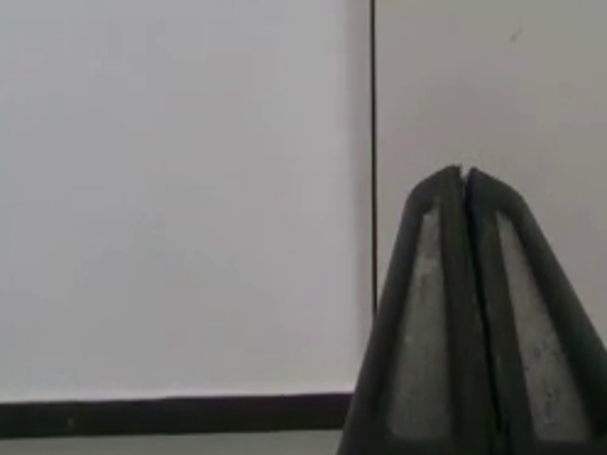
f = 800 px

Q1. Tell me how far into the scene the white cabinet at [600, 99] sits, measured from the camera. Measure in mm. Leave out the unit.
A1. 530

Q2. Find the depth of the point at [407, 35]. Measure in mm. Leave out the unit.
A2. 504

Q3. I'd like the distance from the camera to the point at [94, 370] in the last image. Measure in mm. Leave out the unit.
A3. 1199

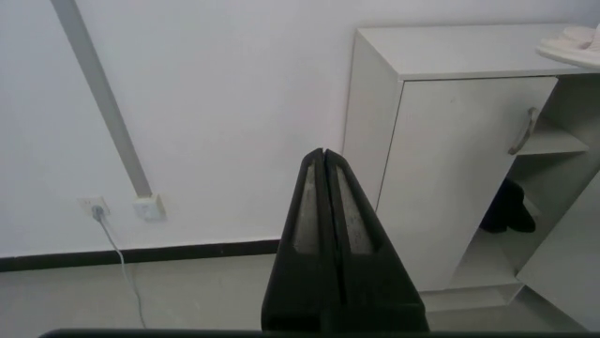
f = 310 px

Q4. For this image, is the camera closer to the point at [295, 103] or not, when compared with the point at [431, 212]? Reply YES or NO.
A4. NO

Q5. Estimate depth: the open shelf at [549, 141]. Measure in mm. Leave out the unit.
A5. 785

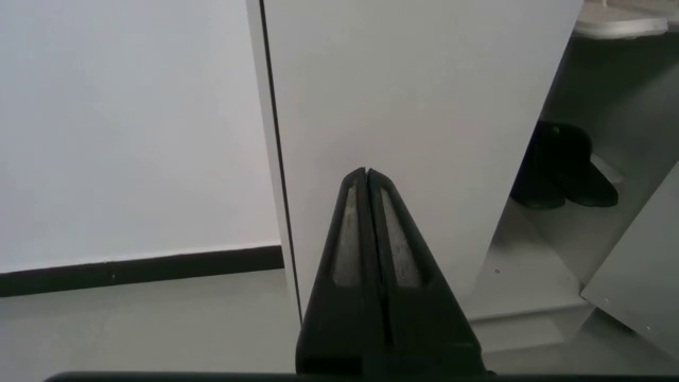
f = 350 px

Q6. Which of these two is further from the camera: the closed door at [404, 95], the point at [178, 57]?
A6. point at [178, 57]

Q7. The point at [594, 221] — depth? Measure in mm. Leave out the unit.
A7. 622

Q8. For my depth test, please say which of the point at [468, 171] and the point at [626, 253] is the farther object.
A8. point at [626, 253]

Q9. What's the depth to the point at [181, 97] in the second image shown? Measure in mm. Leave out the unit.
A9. 808

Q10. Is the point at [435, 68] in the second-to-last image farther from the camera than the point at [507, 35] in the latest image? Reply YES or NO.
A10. YES

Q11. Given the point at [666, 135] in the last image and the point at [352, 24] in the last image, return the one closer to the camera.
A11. point at [352, 24] in the last image

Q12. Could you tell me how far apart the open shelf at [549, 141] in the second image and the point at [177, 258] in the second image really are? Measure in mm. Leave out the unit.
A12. 1272

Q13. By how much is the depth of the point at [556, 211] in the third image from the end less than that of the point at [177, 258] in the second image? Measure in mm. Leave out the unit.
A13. 606

